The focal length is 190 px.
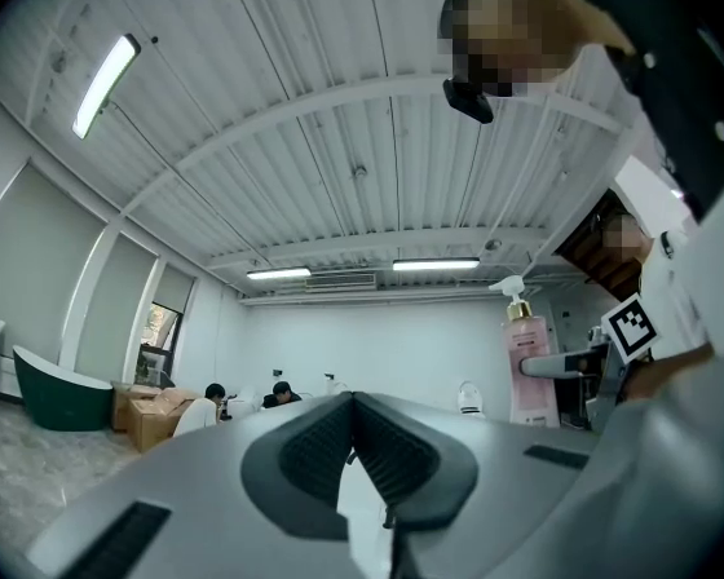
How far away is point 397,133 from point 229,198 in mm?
1948

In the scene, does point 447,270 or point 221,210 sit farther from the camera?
point 447,270

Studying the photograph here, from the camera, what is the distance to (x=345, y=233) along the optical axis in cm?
256.1

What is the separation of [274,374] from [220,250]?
2684 mm

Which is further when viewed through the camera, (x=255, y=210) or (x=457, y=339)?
(x=457, y=339)

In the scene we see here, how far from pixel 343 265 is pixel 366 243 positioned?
0.928 metres

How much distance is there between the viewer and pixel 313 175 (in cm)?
175.1

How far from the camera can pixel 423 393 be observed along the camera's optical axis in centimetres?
311.1

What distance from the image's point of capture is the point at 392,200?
6.768 feet

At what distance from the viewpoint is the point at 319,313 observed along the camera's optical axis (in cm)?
405.3

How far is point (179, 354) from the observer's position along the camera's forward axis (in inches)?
97.47

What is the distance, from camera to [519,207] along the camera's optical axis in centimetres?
197.6

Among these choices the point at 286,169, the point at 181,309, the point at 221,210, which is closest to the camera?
the point at 286,169

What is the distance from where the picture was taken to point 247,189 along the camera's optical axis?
6.013 ft

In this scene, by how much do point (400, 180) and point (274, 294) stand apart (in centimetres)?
351.4

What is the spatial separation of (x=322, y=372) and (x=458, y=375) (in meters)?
2.523

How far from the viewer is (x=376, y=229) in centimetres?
250.8

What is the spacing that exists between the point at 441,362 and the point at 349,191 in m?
3.108

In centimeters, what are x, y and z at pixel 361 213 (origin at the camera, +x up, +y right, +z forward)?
(89.8, -0.2, 223.4)

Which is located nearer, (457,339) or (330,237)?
(330,237)

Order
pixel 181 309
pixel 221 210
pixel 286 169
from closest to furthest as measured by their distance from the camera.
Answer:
pixel 286 169 < pixel 221 210 < pixel 181 309

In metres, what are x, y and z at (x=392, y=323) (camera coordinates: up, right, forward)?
(-0.660, 0.588, 3.709)

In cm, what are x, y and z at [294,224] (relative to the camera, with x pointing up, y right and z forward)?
(86.3, -88.0, 240.1)
